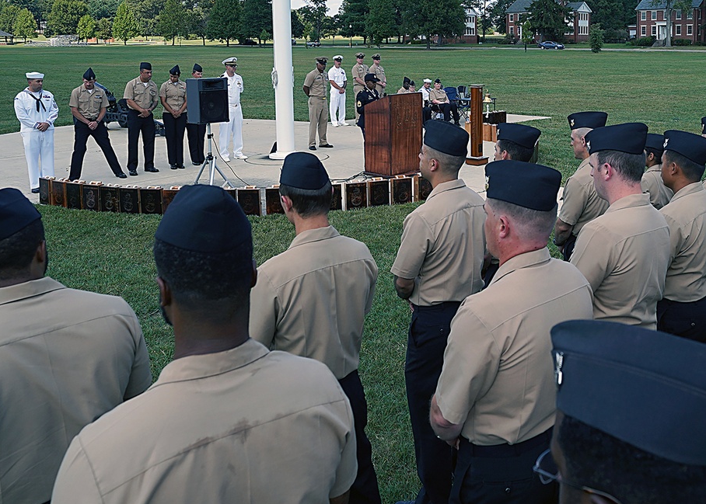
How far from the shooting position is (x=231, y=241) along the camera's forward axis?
2167 mm

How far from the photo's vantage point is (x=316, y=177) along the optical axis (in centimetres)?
394

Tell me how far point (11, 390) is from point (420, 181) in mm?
10109

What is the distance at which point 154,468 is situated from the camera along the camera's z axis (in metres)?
1.89

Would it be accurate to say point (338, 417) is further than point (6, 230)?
No

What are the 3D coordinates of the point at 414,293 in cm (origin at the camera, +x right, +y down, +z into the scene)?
(39, 26, 493)

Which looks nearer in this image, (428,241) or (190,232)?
(190,232)

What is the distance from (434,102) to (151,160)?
877cm

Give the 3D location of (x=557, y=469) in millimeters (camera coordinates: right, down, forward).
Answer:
(424, 451, 1593)

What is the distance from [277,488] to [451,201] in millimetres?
3050

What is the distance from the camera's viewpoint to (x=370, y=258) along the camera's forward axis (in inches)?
158

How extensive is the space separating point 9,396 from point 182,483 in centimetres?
113

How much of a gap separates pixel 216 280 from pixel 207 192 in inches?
11.2

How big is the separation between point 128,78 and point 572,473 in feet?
132

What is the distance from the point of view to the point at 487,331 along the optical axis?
309 centimetres

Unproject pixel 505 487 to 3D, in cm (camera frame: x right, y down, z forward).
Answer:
(64, 100, 326)

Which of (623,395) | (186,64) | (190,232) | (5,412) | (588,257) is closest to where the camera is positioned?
(623,395)

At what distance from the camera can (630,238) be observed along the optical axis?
4223mm

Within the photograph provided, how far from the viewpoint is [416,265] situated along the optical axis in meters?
4.76

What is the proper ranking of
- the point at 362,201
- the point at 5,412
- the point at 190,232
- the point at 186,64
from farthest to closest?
1. the point at 186,64
2. the point at 362,201
3. the point at 5,412
4. the point at 190,232

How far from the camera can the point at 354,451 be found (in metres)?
2.38

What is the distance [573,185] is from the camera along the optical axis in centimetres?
653
